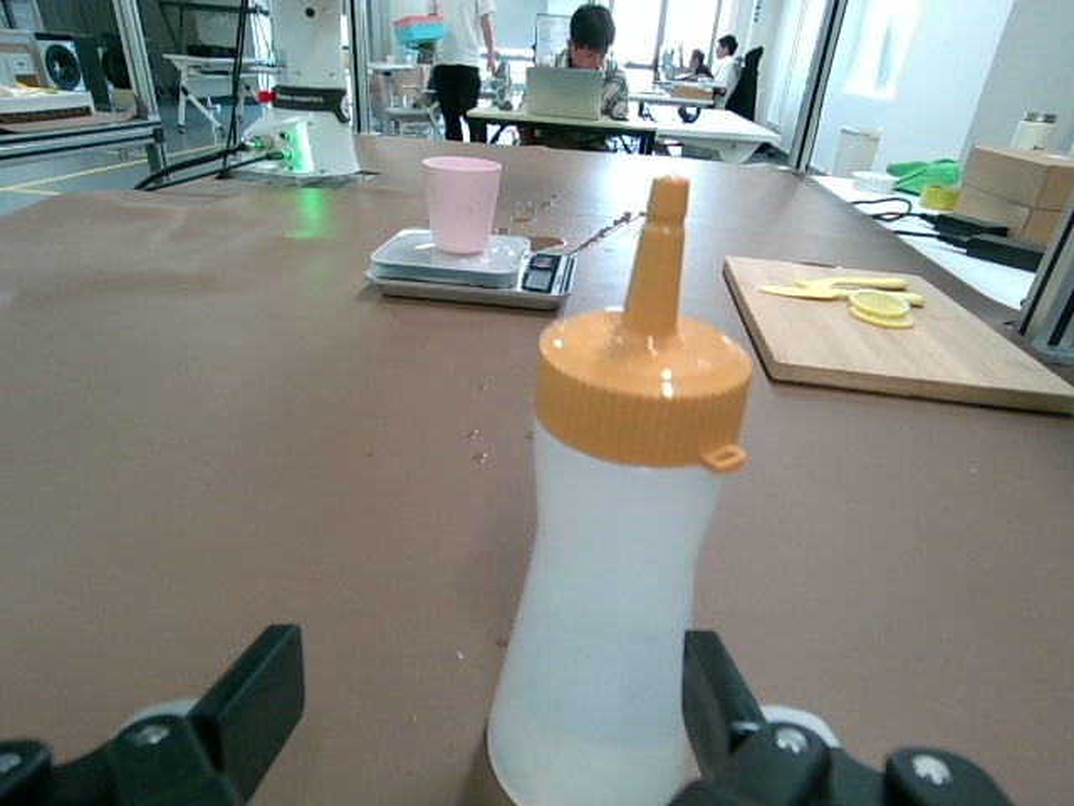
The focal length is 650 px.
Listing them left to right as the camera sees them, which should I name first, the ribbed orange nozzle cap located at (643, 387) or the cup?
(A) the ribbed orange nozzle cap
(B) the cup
(B) the cup
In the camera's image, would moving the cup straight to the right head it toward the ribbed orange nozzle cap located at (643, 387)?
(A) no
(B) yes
(B) yes
